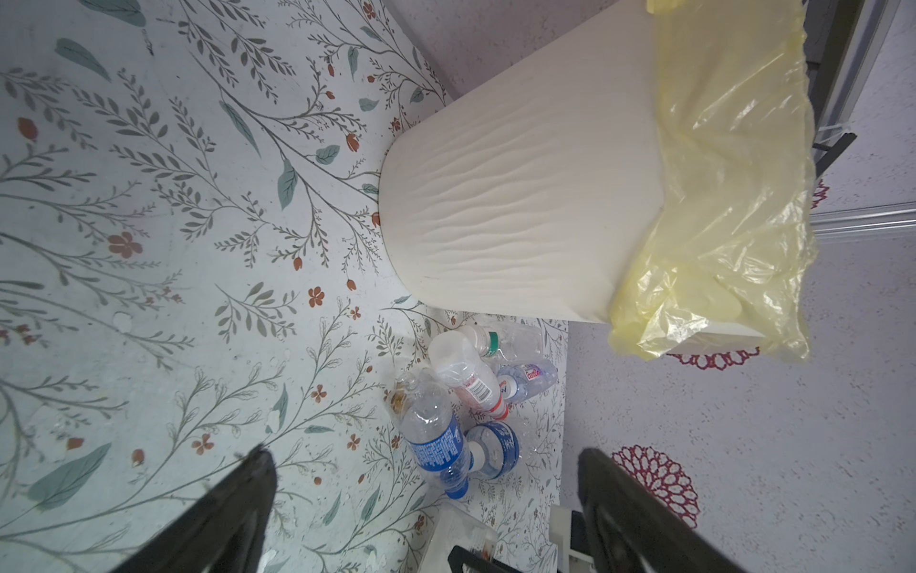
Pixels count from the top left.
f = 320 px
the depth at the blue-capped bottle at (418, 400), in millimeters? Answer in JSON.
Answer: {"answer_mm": 316}
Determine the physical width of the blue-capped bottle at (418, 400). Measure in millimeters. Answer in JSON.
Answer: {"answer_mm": 53}
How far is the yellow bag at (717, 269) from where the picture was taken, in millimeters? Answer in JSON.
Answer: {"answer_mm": 178}
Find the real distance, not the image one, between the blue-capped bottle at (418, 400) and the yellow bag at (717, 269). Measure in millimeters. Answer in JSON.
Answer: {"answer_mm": 249}
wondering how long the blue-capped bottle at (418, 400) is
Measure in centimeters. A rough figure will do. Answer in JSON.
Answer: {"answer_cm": 16}
